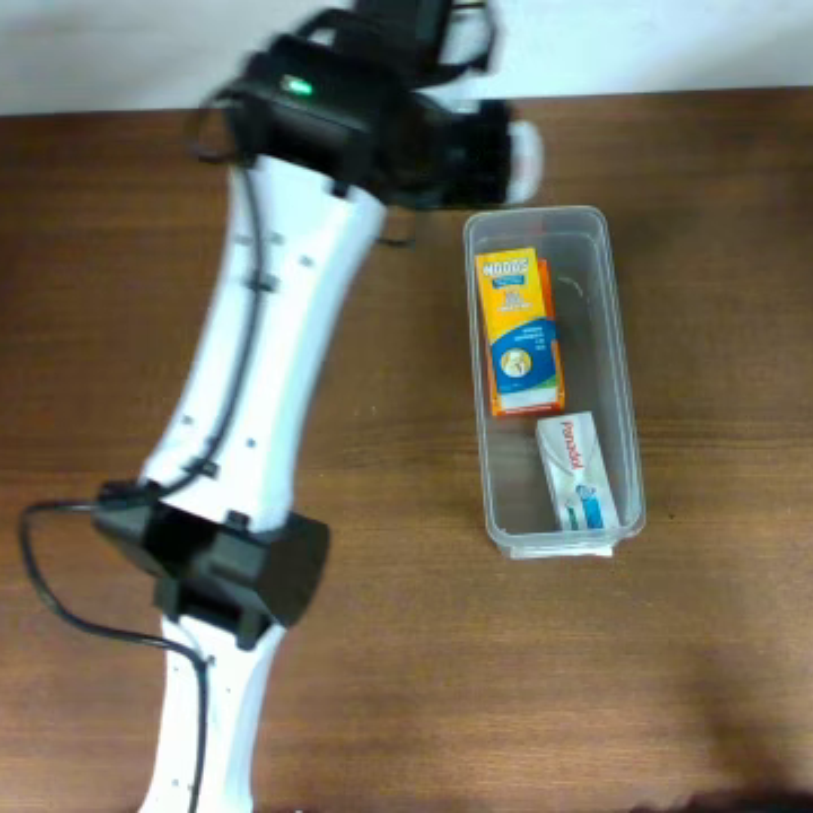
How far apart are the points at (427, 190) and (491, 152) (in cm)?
4.7
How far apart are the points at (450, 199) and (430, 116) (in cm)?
6.5
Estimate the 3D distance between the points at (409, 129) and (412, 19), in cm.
6.7
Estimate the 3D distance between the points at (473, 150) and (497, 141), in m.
0.02
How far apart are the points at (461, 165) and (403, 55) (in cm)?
12.5
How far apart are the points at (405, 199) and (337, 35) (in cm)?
14.6
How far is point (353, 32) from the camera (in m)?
0.55
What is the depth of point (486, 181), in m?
0.66
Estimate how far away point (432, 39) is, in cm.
57.9
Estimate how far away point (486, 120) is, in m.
0.66
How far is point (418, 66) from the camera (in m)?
0.58
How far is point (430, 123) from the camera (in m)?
0.62
